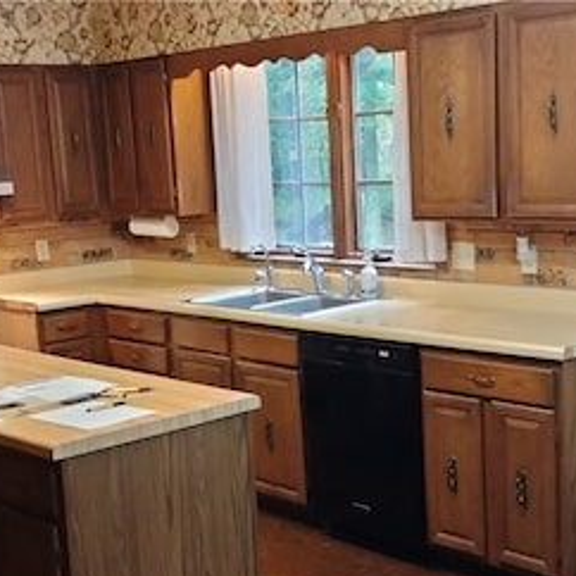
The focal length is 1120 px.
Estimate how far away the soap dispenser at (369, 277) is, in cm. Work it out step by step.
Endpoints: (367, 250), (371, 297)
Physical size ≈ 20.4 cm
Size in the image = √((371 − 367)² + (297 − 250)²) = 47 px
Depth = focal length × physical size ÷ size in the image = 1120 × 20.4 ÷ 47 = 486.1 cm
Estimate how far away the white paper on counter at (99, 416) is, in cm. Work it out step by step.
Endpoints: (37, 420), (148, 408)
Physical size ≈ 28.4 cm
Size in the image = √((148 − 37)² + (420 − 408)²) = 112 px
Depth = focal length × physical size ÷ size in the image = 1120 × 28.4 ÷ 112 = 284.0 cm
